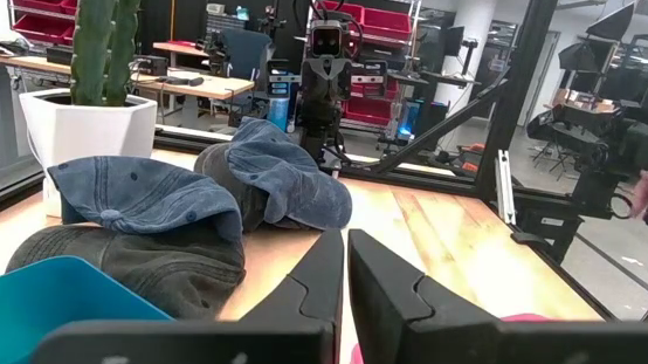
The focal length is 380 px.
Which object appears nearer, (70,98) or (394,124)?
(70,98)

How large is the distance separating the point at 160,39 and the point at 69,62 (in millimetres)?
2970

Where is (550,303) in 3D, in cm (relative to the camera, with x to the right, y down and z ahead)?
(28.8, 15.5, 48.7)

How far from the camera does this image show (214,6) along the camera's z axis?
15.250 ft

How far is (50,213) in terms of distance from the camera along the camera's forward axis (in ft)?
1.518

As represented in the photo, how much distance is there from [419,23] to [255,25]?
78.21 inches

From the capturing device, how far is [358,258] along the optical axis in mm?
89

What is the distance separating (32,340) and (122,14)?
35.3 cm

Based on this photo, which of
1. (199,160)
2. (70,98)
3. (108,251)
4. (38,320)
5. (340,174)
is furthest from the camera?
(340,174)

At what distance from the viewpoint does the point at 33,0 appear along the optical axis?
14.287ft

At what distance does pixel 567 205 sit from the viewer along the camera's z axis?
830 millimetres

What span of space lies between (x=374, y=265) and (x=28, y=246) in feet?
1.253

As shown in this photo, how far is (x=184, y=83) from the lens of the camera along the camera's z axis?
6.564 feet

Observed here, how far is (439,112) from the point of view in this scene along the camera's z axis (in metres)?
4.295

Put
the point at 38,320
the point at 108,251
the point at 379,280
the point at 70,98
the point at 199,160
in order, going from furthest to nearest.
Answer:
the point at 199,160 → the point at 70,98 → the point at 108,251 → the point at 38,320 → the point at 379,280

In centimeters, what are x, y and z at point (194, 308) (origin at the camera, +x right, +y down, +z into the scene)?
(-10.8, 10.5, 31.0)

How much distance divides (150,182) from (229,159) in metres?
0.107

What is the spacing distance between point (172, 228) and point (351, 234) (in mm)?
295

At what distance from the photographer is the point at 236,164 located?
0.490 metres

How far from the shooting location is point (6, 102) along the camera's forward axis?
98.68 inches

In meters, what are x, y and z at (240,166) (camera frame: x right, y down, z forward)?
(-0.109, -0.020, 0.488)

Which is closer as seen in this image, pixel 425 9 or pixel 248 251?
pixel 248 251

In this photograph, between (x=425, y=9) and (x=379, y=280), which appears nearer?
(x=379, y=280)
